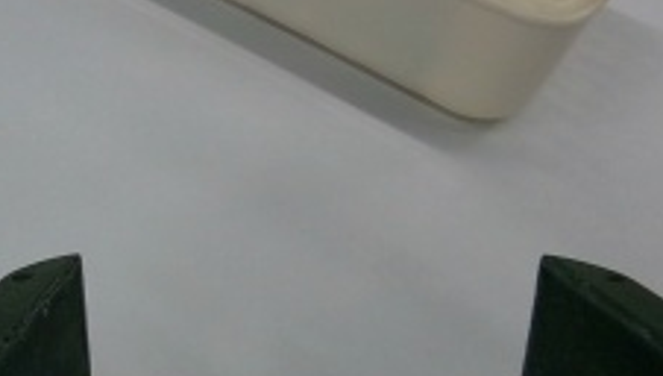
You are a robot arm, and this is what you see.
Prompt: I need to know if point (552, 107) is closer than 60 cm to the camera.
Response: yes

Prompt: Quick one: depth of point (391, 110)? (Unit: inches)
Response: About 9.4 in from the camera.

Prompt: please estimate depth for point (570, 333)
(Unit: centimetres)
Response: Roughly 9.1 cm from the viewpoint.

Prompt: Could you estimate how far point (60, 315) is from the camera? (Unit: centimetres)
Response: I'd estimate 8.0 cm.

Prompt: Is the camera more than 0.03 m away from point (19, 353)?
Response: yes

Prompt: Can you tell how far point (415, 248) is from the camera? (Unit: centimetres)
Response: Roughly 19.7 cm from the viewpoint.

